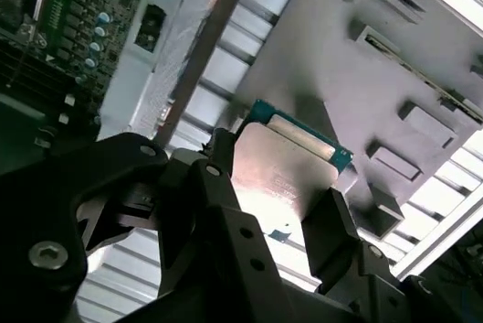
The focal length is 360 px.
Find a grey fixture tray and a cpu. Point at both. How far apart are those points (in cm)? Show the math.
Grey fixture tray: at (369, 64), depth ≈ 32.2 cm
Cpu: at (287, 165), depth ≈ 14.8 cm
Difference in the image plane ≈ 14.1 cm
Depth difference = 32.2 - 14.8 = 17.4 cm
Total distance = √(difference in the image plane² + depth difference²) = √(14.1² + 17.4²) = 22.4 cm
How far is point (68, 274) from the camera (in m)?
0.06
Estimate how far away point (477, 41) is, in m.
0.31
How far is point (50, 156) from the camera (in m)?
0.31
